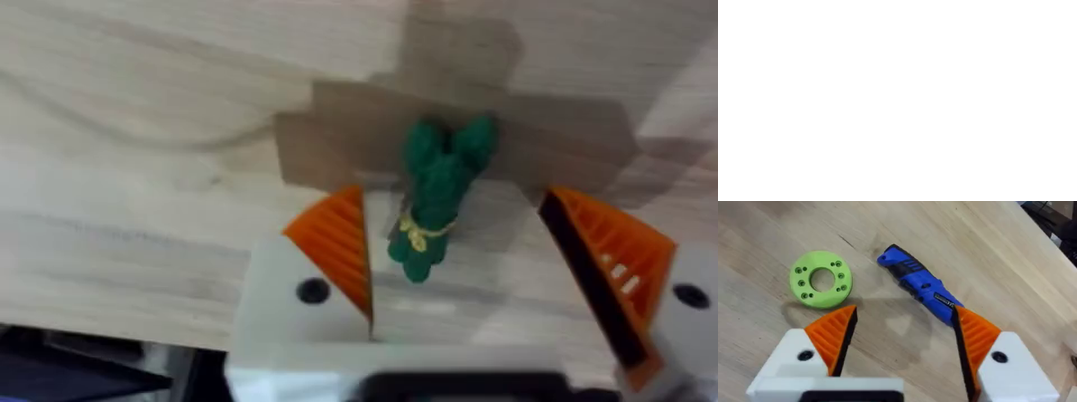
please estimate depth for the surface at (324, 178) ~7.0 inches.
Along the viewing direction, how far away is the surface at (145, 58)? ~5.3 inches.
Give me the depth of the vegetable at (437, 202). ~6.9 inches.
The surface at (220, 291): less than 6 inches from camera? No.
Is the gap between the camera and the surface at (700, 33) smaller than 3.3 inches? No.
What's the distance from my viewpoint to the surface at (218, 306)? ~11.8 inches.
